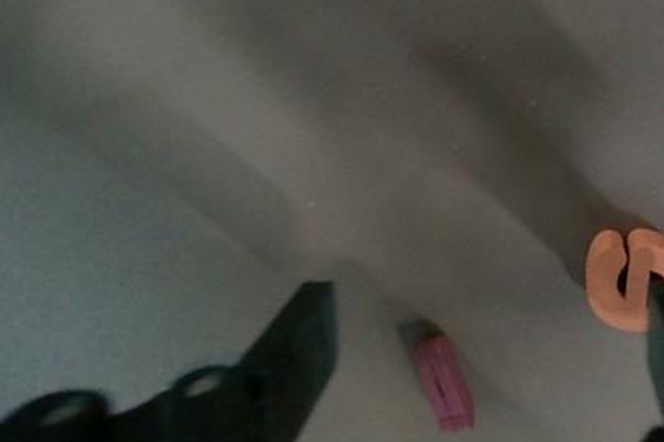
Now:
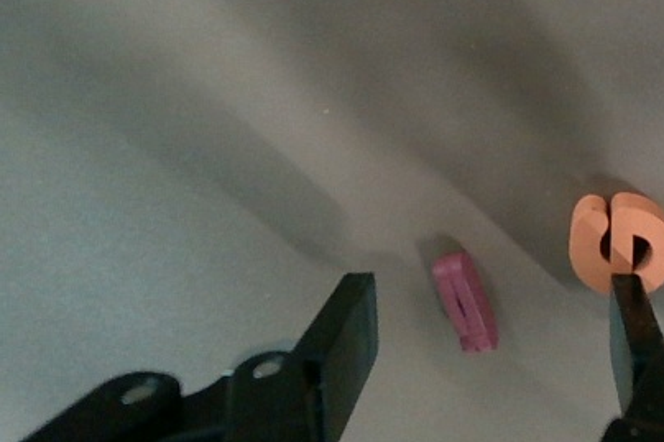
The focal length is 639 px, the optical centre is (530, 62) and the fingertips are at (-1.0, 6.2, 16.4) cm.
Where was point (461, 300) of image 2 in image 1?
[440, 382]
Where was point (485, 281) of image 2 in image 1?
[464, 364]
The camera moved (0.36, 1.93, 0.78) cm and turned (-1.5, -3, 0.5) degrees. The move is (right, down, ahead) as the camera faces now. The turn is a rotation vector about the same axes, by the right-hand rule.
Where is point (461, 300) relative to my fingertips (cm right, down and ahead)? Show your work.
In image 1: (440, 382)
Lens distortion: small
Without the rotation = (440, 382) rotated by (1.5, 3, -0.5) degrees = (477, 360)
Disparity in y = 360 - 300 = 60 px
Pixels from centre = 360 - 62 = 298 px
Depth = (focal length * move down - pixels from centre * move ahead) / disparity = (639 * 1.93 - 298 * 0.78) / 60 = (1233.27 - 232.44) / 60 = 1000.83 / 60 = 16.7 cm
Right of the camera = (x - centre x) * depth / focal length = (461 - 530) * 16.7 / 639 = -1.8 cm
Down from the camera = (y - centre y) * depth / focal length = (300 - 62) * 16.7 / 639 = 6.2 cm
From the fingertips = (right, down, depth) - fingertips = (-1.8, 6.2, 16.7) - (-1.0, 6.2, 16.4) = (-0.8, 0.0, 0.3) cm
Between the fingers? yes
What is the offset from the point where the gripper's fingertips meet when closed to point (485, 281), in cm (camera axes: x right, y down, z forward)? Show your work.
In image 1: (464, 364)
Lens distortion: small
Without the rotation = (464, 364) rotated by (1.5, 3, -0.5) degrees = (501, 343)
Disparity in y = 343 - 281 = 62 px
Pixels from centre = 343 - 62 = 281 px
Depth = (focal length * move down - pixels from centre * move ahead) / disparity = (639 * 1.93 - 281 * 0.78) / 62 = (1233.27 - 219.18) / 62 = 1014.09 / 62 = 16.4 cm
Right of the camera = (x - centre x) * depth / focal length = (485 - 530) * 16.4 / 639 = -1.2 cm
Down from the camera = (y - centre y) * depth / focal length = (281 - 62) * 16.4 / 639 = 5.6 cm
From the fingertips = (right, down, depth) - fingertips = (-1.2, 5.6, 16.4) - (-1.0, 6.2, 16.4) = (-0.2, -0.6, 0.0) cm
Between the fingers? yes
